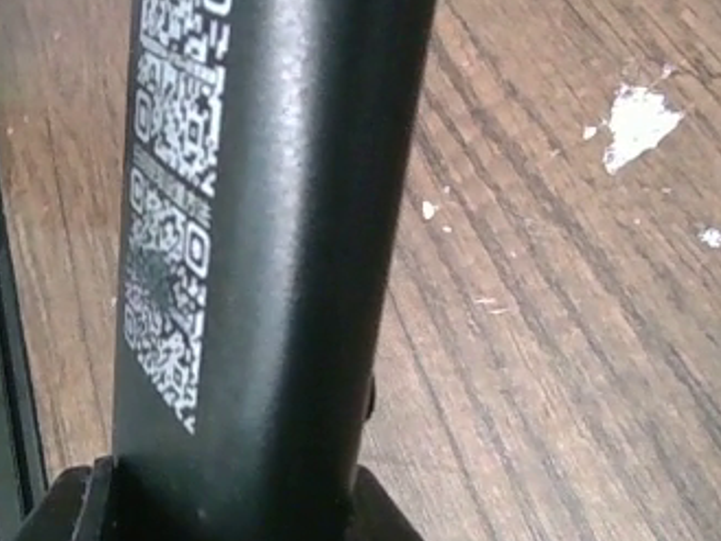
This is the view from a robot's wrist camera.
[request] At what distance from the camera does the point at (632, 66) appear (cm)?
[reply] About 21.0 centimeters.
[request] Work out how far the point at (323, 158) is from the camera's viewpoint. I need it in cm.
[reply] 6.0 centimeters or so.
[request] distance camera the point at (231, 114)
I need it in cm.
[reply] 6.2 centimeters or so.
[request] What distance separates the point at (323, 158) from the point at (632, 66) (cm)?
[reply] Around 16.9 centimeters.
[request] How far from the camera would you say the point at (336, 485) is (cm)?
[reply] The depth is 7.4 centimeters.
